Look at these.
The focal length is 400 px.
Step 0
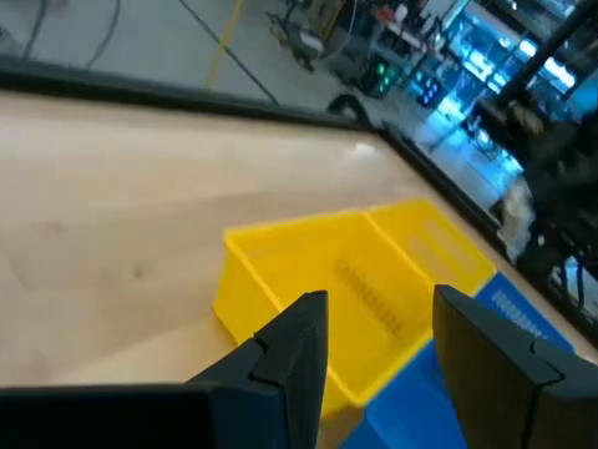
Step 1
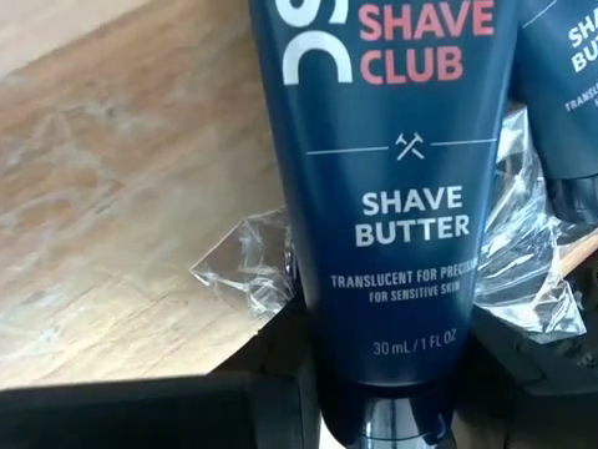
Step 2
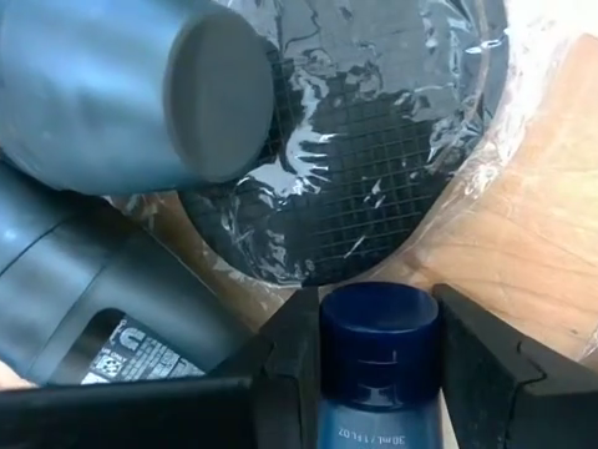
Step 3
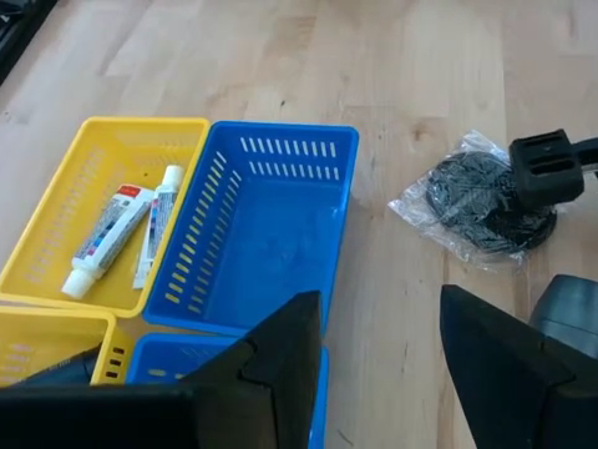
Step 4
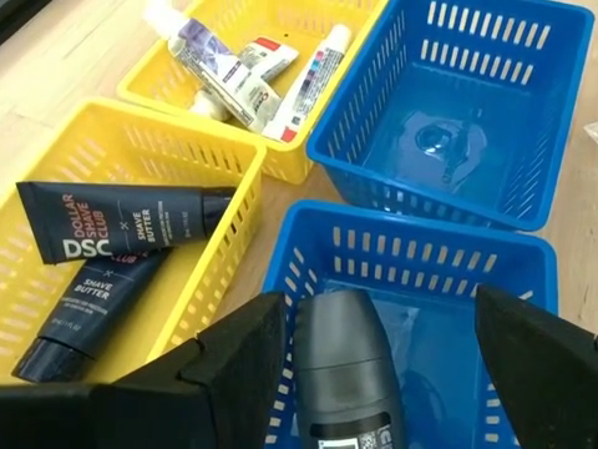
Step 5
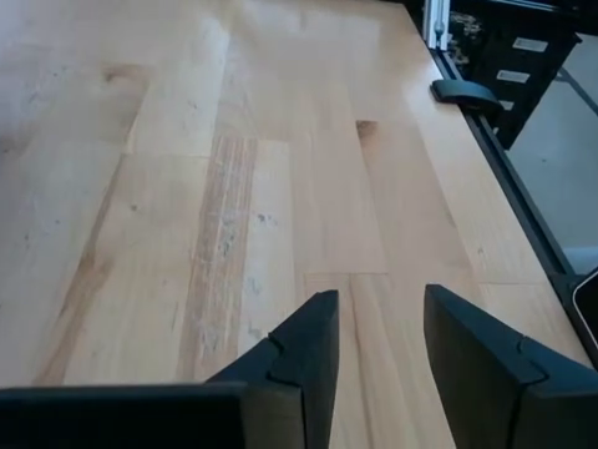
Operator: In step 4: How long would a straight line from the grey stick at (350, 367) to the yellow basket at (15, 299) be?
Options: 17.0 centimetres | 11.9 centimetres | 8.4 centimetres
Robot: 17.0 centimetres
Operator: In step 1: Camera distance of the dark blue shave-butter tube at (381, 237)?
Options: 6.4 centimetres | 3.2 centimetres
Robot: 6.4 centimetres
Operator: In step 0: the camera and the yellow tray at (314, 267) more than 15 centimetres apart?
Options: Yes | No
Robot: Yes
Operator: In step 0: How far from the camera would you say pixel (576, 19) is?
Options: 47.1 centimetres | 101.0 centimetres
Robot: 101.0 centimetres
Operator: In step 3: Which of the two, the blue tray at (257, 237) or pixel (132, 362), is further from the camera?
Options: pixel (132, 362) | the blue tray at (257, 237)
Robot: the blue tray at (257, 237)
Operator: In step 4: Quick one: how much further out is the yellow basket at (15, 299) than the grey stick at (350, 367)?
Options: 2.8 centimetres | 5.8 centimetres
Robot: 5.8 centimetres
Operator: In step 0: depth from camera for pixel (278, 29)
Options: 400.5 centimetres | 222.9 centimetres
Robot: 400.5 centimetres
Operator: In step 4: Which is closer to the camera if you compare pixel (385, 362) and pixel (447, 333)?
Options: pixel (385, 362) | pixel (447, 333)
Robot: pixel (385, 362)
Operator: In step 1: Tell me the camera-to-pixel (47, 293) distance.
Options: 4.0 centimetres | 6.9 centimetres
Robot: 6.9 centimetres
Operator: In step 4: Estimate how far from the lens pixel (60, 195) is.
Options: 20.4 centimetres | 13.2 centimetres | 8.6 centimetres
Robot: 20.4 centimetres
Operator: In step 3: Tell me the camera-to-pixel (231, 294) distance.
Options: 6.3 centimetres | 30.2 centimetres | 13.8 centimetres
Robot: 30.2 centimetres
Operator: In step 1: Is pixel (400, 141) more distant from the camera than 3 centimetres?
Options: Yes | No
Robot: Yes
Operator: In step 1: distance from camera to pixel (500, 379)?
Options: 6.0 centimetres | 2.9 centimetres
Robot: 6.0 centimetres
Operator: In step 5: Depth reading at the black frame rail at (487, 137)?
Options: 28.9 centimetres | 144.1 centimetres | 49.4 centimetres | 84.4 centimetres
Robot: 28.9 centimetres
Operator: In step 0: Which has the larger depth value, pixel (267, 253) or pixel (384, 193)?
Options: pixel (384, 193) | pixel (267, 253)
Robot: pixel (384, 193)
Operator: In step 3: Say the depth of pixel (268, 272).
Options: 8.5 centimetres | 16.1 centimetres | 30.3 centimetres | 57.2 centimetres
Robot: 30.3 centimetres
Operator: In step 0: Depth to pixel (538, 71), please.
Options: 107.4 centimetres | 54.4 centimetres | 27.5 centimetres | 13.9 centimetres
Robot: 107.4 centimetres
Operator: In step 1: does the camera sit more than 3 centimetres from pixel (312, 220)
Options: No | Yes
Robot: Yes
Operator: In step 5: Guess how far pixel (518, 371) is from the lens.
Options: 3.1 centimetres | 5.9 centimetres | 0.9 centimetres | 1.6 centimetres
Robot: 5.9 centimetres
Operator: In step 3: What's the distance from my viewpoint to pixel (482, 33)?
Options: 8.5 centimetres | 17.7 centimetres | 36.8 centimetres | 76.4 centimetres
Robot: 36.8 centimetres
